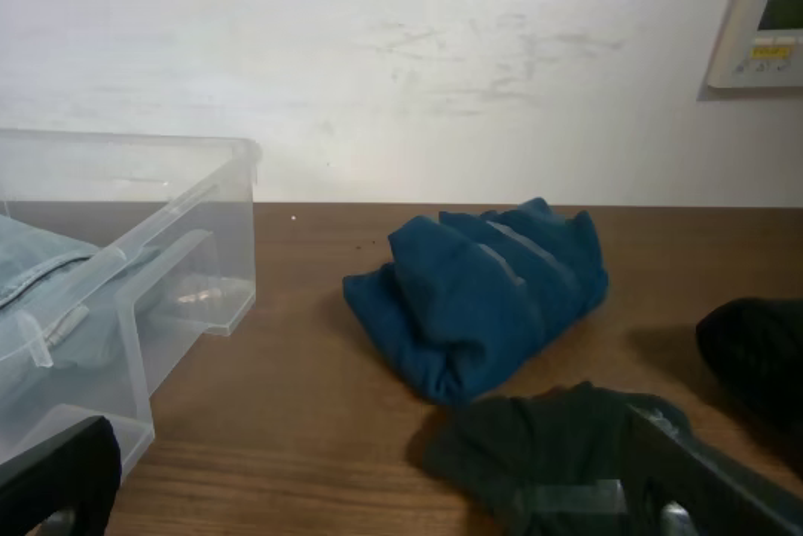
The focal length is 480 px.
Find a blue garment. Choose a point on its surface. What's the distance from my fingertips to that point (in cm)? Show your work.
Where the fingertips would meet: pixel (345, 443), depth ≈ 9.5 cm
Blue garment: pixel (494, 276), depth ≈ 30.5 cm
Forward = object depth − fingertip depth = 30.5 − 9.5 = 21.0 cm
Right of the fingertips ≈ 9.4 cm
Down from the fingertips ≈ -2.8 cm
Total distance = √(forward² + right² + down²) = √(21.0² + 9.4² + (-2.8)²) = 23.2 cm
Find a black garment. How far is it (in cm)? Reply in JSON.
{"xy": [518, 444], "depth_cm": 25.6}
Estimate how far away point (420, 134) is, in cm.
57.3
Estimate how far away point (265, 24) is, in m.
0.528
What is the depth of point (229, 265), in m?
0.394
